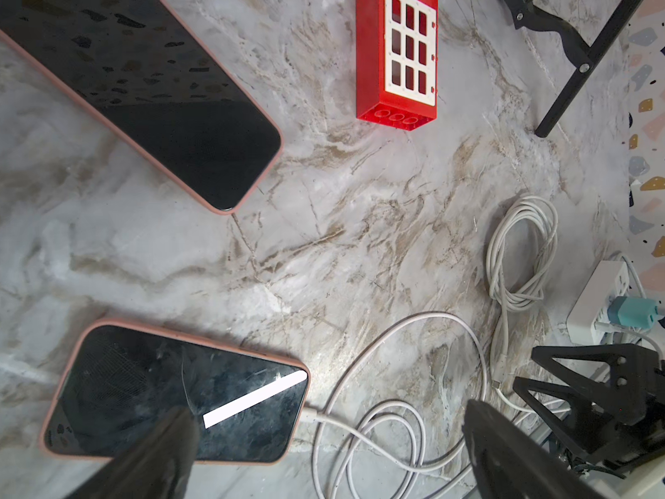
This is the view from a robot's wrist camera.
Say which is more distant from the camera: the spot at (621, 426) or the spot at (79, 382).
The spot at (621, 426)

Seen from the camera, which is farther off, the spot at (419, 237) or the spot at (490, 171)?
The spot at (490, 171)

Estimate how far from the lens the spot at (385, 460) is. (in centimeters) Round it.
Approx. 27 centimetres

How far does the spot at (267, 335) lie from the point of view of this shot, in centimeters? Round it.
Approx. 21 centimetres

please estimate depth for the spot at (366, 362)
(in centimeters) Round it.
Approx. 26 centimetres

Please give distance of the spot at (385, 460) from the spot at (621, 426). (in centimeters) Round it.
Approx. 21 centimetres

